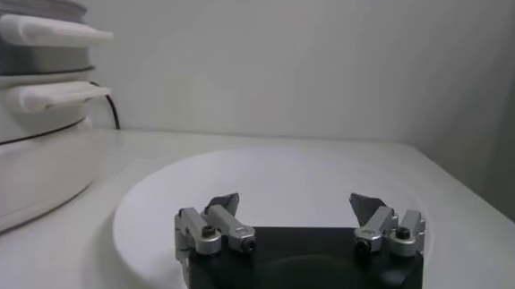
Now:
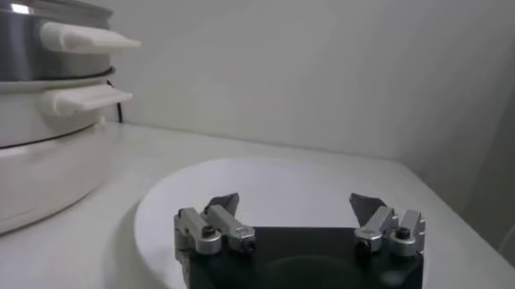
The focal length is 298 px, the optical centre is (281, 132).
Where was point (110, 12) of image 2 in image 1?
[84, 8]
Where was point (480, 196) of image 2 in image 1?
[496, 171]
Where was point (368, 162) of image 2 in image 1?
[372, 145]
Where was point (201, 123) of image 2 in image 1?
[198, 120]
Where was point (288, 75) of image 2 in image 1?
[281, 63]
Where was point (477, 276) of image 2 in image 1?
[493, 247]
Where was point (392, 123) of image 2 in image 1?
[394, 102]
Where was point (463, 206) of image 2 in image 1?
[478, 183]
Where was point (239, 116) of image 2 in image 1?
[235, 110]
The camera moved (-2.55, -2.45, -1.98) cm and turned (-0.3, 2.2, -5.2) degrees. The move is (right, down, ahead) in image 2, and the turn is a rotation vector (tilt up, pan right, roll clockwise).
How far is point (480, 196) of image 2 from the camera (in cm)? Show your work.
Same point in image 1: (496, 171)
Lens distortion: small
With the camera's turn undone = (496, 171) rotated by (0.3, -2.2, 5.2) degrees = (475, 187)
Parallax in y = 187 − 196 = -9 px, too small to triangulate
Estimated depth ≈ 68.7 cm
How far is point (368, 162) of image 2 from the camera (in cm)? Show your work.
Same point in image 1: (372, 145)
Lens distortion: small
With the camera's turn undone = (372, 145) rotated by (0.3, -2.2, 5.2) degrees = (358, 151)
Parallax in y = 151 − 162 = -11 px
Pixels from centre = 151 − 132 = 19 px
Depth = (focal length × move down − pixels from centre × move ahead) / parallax = (298 × (-2.45) − 19 × (-1.98)) / (-11) = (-730.1 − (-37.62)) / (-11) = -692.48 / (-11) = 63.0 cm
